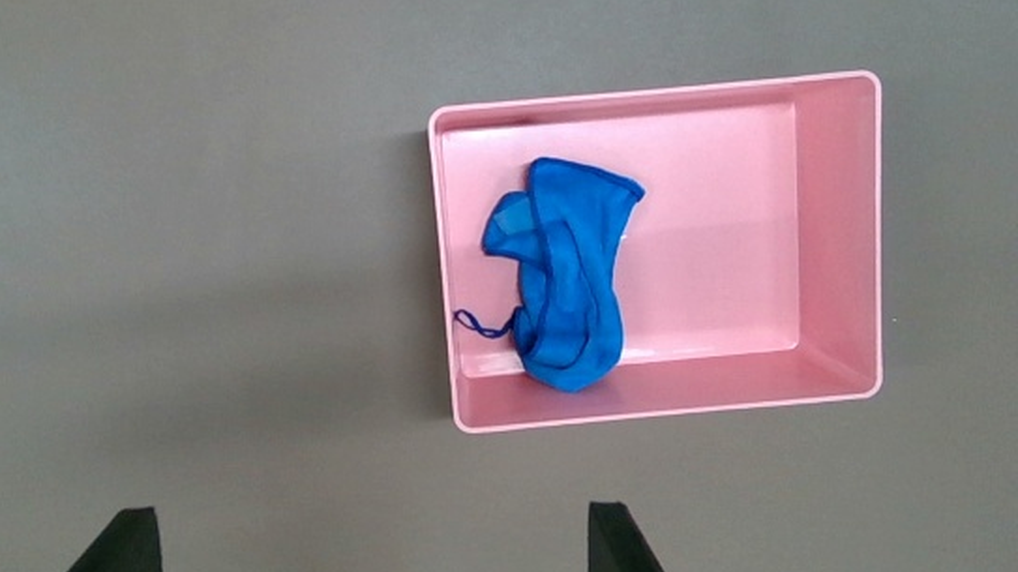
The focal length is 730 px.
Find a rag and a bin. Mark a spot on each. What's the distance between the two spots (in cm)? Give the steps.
Rag: pixel (565, 269), depth ~ 59.1 cm
Bin: pixel (840, 242), depth ~ 56.2 cm
Offset across the image ~ 21.1 cm
Depth offset = 59.1 - 56.2 = 2.9 cm
Distance = sqrt(offset across the image**2 + depth offset**2) = sqrt(21.1**2 + 2.9**2) = 21.3 cm
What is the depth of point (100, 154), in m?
0.612
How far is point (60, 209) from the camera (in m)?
0.618
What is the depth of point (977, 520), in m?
0.655
